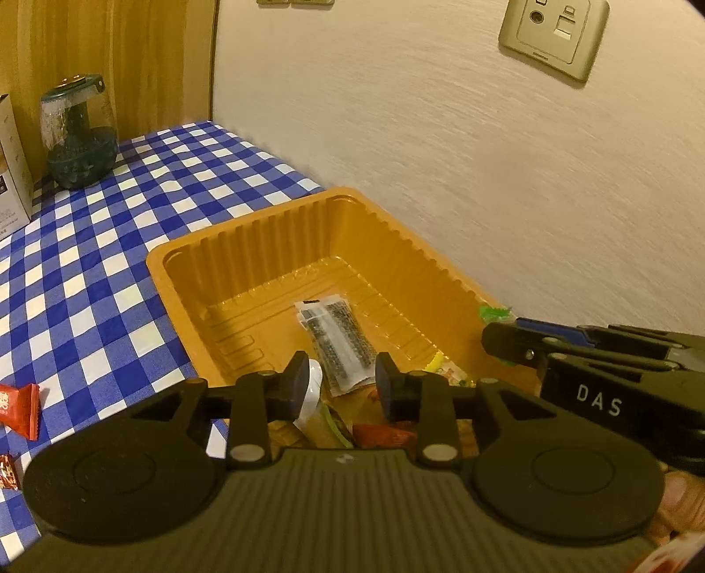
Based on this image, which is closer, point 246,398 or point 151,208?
point 246,398

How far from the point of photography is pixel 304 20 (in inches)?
13.13

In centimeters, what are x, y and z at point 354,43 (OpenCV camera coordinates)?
(1.3, -26.7, 30.8)

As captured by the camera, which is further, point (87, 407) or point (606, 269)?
point (606, 269)

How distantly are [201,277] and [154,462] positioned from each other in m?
0.224

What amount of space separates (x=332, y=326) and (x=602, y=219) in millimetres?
250

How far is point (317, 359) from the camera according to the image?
0.259 meters

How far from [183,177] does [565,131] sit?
462mm

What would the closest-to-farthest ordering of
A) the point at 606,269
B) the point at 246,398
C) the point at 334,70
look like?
the point at 246,398 → the point at 606,269 → the point at 334,70

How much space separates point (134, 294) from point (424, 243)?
0.274 meters

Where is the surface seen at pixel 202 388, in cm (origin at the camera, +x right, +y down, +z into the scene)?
(-4.2, 3.3, 8.7)

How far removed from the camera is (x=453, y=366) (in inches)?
10.08

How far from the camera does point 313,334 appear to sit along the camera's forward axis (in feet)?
0.817

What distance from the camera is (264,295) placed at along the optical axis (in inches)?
11.57

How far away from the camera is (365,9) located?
0.902 ft

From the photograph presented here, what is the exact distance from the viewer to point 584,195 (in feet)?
0.726

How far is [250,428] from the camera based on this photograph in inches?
2.73
